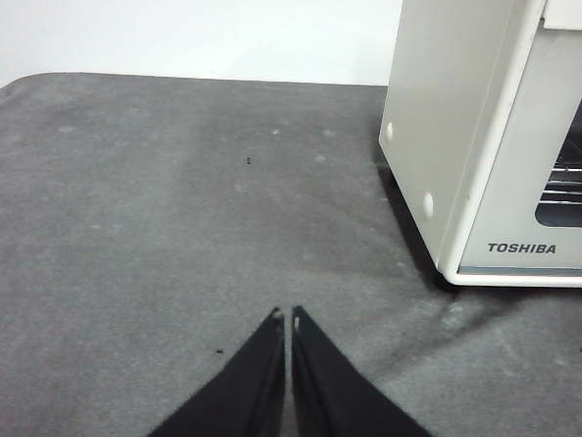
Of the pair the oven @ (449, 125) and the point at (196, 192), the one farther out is the point at (196, 192).
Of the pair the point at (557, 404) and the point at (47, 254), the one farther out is the point at (47, 254).
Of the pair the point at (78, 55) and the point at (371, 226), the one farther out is the point at (78, 55).
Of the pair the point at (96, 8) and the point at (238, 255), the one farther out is the point at (96, 8).
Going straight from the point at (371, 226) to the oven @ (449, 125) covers 12.1 centimeters.
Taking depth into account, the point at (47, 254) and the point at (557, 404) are 34.0 centimeters apart.
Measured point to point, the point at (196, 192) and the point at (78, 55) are 40.8 centimeters apart.
